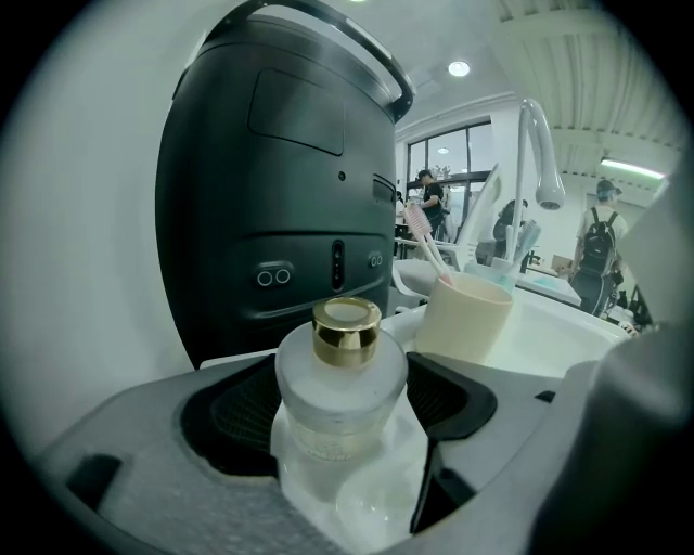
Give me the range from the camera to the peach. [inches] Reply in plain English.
I can't answer that: there isn't a peach in the photo.
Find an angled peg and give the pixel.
I can't tell, because I don't see any angled peg.
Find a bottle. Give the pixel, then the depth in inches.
(343, 381), 2.5 inches
